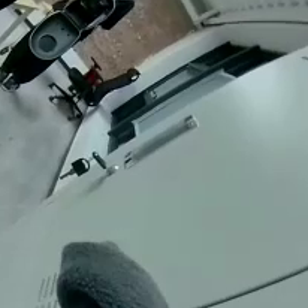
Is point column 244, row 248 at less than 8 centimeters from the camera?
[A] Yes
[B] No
[B]
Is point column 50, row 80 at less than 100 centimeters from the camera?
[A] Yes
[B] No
[B]
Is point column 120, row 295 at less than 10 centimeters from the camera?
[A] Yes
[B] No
[A]
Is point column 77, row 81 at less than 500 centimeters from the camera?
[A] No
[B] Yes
[B]
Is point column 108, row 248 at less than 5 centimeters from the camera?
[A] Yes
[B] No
[B]
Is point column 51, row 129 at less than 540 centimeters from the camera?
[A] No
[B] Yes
[B]
